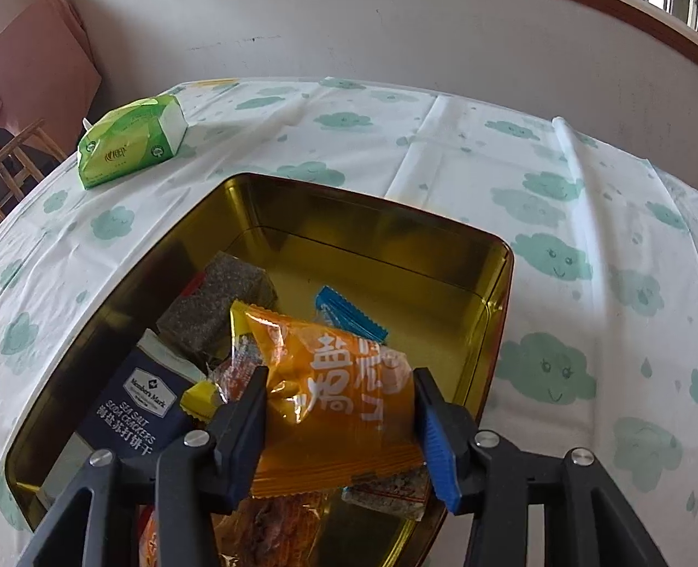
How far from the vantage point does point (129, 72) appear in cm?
134.5

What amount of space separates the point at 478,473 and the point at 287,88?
20.53 inches

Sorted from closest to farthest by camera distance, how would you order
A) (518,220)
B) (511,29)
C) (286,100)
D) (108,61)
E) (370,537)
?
(370,537) < (518,220) < (286,100) < (511,29) < (108,61)

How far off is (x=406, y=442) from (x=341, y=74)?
1230 millimetres

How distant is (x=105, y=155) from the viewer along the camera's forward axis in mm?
292

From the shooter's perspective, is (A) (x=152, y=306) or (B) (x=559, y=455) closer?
(B) (x=559, y=455)

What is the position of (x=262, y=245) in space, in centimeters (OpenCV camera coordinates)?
(-5.9, -2.6, 22.5)

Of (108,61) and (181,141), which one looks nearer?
(181,141)

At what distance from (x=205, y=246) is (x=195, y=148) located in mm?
209

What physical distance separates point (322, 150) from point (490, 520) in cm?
31.6

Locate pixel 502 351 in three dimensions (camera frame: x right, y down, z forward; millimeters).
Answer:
(85, 37, 169)

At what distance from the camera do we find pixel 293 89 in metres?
0.433

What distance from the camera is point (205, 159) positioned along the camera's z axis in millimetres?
310

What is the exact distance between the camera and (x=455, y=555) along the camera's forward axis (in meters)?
0.107

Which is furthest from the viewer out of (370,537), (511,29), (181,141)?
(511,29)

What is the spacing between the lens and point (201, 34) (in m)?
1.070

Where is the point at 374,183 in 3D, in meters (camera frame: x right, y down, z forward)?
(0.021, -0.082, 0.267)

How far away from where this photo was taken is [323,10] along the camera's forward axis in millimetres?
867

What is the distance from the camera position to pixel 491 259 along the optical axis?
162mm

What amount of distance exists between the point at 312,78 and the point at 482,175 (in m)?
0.336

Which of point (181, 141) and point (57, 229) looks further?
point (181, 141)

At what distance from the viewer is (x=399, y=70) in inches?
37.26

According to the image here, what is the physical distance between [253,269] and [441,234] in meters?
0.101
